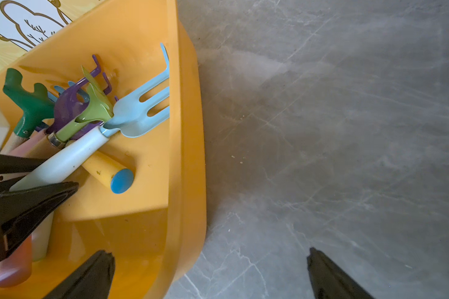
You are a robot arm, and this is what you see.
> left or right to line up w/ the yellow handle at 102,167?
Left.
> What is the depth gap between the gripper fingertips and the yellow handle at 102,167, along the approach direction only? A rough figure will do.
Approximately 115 mm.
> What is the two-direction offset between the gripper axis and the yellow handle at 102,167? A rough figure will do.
Left: 103 mm, down: 27 mm.
